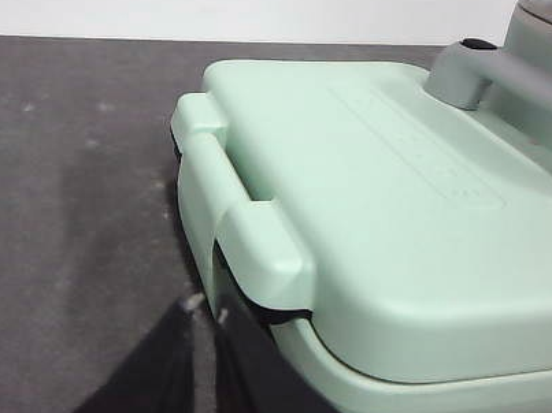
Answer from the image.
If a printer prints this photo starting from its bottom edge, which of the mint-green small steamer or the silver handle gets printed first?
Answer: The mint-green small steamer.
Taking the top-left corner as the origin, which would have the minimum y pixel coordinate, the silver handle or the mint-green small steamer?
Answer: The silver handle.
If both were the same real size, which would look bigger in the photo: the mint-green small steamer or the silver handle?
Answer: The mint-green small steamer.
